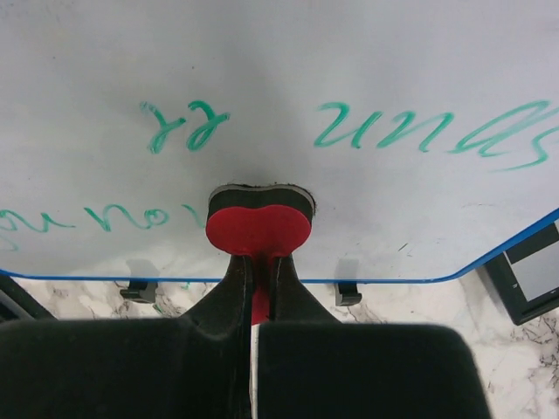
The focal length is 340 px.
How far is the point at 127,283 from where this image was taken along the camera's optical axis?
25.8 centimetres

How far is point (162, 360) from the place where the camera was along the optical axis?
0.114ft

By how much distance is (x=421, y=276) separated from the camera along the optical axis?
18.8 centimetres

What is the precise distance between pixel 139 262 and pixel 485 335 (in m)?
0.273

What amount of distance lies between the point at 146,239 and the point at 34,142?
69 millimetres

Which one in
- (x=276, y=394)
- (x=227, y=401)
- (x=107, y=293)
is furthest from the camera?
(x=107, y=293)

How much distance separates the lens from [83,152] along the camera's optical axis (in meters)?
0.100

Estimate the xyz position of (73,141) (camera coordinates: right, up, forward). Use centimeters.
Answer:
(-5.9, 2.0, 9.6)

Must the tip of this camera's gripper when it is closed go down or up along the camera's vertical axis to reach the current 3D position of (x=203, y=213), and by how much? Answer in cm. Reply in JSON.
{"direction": "up", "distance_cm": 1.9}

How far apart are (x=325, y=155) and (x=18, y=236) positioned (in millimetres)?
146

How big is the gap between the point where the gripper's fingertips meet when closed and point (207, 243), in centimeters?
3.1

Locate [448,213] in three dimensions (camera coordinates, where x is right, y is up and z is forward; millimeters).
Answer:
(62, -1, 126)

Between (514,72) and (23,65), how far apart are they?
0.107 metres

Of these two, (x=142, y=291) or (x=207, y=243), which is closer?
(x=207, y=243)

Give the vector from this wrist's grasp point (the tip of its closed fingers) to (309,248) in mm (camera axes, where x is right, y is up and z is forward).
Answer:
(19, 3, 10)

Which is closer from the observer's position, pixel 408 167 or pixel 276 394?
pixel 276 394

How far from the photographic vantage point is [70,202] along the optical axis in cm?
12.6

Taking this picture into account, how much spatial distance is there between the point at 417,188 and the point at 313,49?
0.206 ft

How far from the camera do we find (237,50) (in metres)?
0.070

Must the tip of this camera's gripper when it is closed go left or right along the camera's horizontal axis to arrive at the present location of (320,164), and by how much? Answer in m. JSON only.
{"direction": "right", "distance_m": 0.018}

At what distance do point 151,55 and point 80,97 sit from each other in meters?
0.024

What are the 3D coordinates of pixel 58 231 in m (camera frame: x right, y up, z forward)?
(-0.098, -0.009, 0.149)

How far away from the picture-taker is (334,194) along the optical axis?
11.8 centimetres

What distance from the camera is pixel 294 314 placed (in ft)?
0.262

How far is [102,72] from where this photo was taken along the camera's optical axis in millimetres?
75

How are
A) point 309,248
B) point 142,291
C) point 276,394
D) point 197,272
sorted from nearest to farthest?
point 276,394
point 309,248
point 197,272
point 142,291

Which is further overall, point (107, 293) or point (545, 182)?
point (107, 293)
